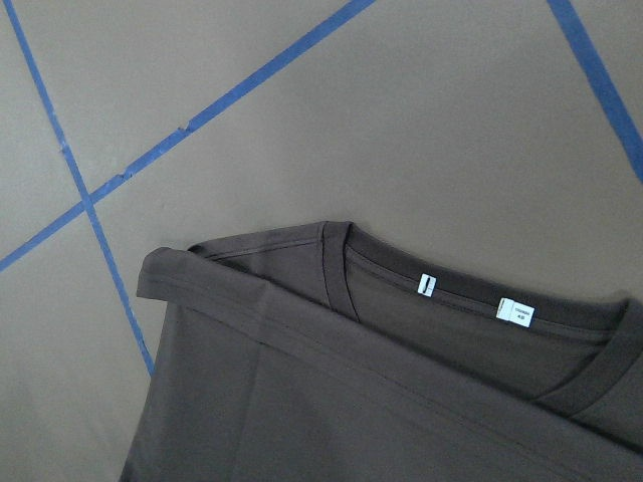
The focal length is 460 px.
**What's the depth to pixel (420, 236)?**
approx. 30.0 centimetres

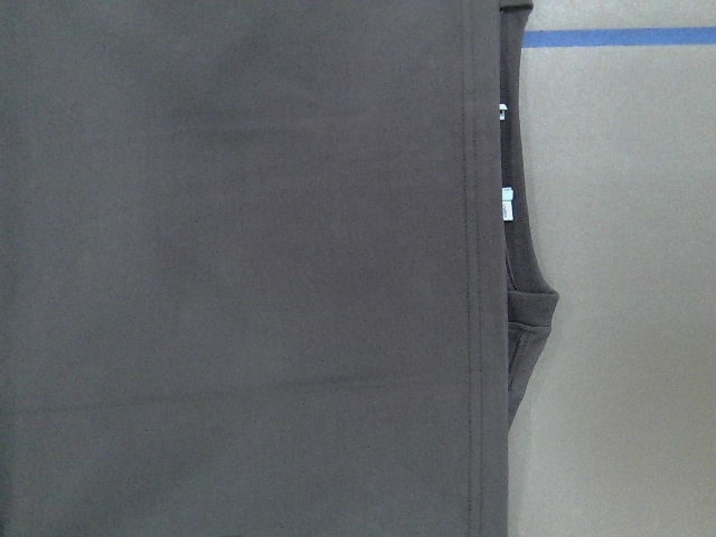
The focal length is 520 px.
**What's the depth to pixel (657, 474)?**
approx. 27.8 centimetres

